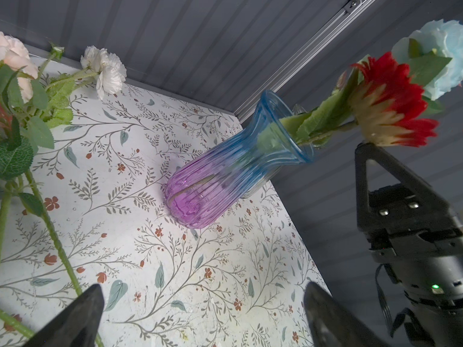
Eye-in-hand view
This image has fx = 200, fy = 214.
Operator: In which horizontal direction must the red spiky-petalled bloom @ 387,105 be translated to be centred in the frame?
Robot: left
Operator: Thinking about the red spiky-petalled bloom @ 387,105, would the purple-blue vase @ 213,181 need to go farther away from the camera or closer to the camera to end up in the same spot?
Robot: closer
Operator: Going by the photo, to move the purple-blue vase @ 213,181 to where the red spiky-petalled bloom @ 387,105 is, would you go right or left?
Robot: right
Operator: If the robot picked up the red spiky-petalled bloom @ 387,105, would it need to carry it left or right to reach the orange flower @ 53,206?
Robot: left
